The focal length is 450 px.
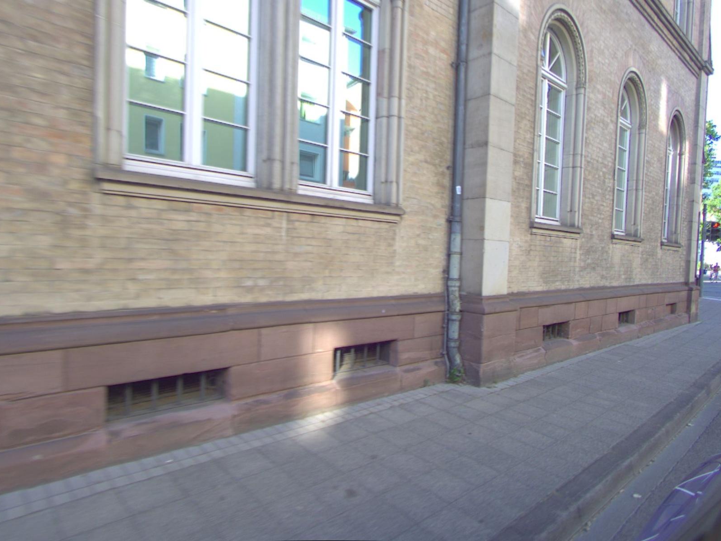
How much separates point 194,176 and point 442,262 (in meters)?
2.94

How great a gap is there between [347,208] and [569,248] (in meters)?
4.02

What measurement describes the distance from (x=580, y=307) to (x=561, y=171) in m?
1.95

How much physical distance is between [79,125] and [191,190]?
76 cm

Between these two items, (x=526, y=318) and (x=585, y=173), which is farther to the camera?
(x=585, y=173)

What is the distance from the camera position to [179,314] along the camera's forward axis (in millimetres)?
3008

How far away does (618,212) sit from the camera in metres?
8.83

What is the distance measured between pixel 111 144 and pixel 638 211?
909 centimetres

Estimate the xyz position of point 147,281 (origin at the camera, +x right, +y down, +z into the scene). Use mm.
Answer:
(-1414, 69, 2878)

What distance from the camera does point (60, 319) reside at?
253 centimetres

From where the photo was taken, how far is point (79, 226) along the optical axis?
2.59 metres

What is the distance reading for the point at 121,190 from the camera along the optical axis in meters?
2.74

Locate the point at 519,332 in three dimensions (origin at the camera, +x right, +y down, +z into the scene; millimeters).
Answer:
(1904, 710, 5535)

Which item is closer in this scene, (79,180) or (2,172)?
(2,172)

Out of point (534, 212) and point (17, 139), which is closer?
point (17, 139)

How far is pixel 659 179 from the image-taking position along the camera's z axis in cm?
928

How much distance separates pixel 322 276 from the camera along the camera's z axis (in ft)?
12.8

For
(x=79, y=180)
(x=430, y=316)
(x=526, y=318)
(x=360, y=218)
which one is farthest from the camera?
(x=526, y=318)

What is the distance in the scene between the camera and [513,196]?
528 centimetres

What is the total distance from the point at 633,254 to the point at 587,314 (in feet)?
7.91

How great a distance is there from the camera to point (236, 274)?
11.0ft

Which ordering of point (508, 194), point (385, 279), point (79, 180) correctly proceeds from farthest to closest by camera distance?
point (508, 194)
point (385, 279)
point (79, 180)

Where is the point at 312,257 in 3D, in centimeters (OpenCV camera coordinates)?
(-42, -11, 382)
